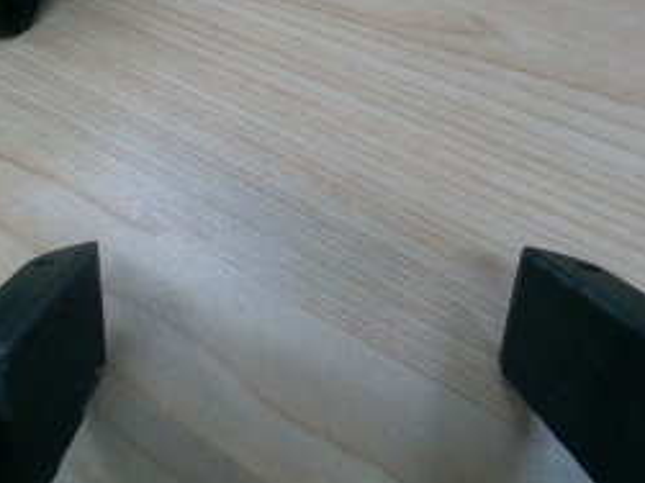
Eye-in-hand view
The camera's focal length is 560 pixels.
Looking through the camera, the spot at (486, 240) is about 0.120 m away.
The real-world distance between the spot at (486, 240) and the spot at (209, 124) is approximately 0.066 m.
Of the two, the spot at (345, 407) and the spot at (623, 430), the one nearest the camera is the spot at (623, 430).
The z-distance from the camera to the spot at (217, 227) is 0.114 m.
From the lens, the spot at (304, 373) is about 0.101 m away.
